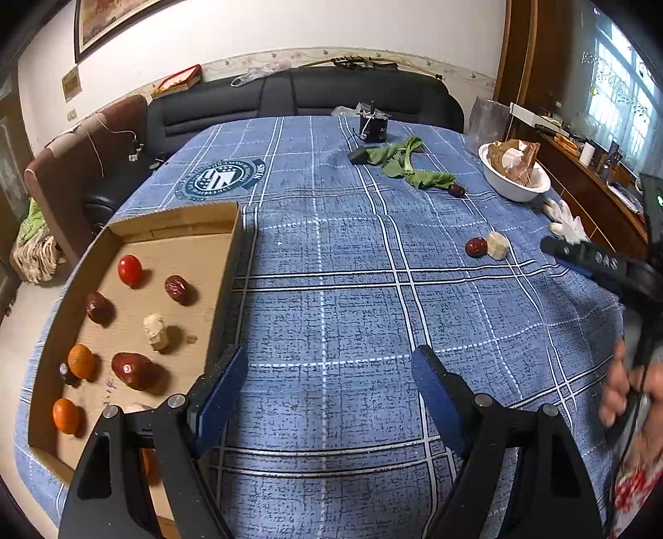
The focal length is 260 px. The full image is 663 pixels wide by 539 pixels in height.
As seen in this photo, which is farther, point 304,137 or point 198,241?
point 304,137

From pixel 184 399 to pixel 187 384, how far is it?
11.7 cm

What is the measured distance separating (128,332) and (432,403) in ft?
0.818

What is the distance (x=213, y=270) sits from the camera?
23.4 cm

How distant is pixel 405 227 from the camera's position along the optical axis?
274 millimetres

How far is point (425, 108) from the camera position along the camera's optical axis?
3.365 feet

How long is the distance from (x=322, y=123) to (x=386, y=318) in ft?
1.704

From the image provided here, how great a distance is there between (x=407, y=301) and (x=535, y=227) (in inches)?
11.15

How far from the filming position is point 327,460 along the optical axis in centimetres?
13.6

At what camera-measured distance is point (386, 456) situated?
13.7cm

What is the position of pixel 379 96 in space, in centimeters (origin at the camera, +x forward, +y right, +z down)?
(101.4, 24.4, -90.8)

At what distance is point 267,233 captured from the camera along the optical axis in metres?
0.273

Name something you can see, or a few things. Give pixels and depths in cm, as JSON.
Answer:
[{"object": "red tomato", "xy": [129, 270], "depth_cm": 20.2}, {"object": "beige chunk", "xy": [156, 332], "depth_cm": 16.2}, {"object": "blue plaid tabletop", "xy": [332, 270], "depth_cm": 24.1}, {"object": "red apple", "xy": [131, 369], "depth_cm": 13.5}, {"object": "loose date", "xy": [475, 247], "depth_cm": 25.0}]

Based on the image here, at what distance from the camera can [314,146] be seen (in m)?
0.434

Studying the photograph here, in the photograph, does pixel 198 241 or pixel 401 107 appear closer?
pixel 198 241

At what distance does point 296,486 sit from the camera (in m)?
0.123

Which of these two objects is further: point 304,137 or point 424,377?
point 304,137

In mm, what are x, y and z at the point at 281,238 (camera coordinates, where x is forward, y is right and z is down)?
(268, -52, -44)
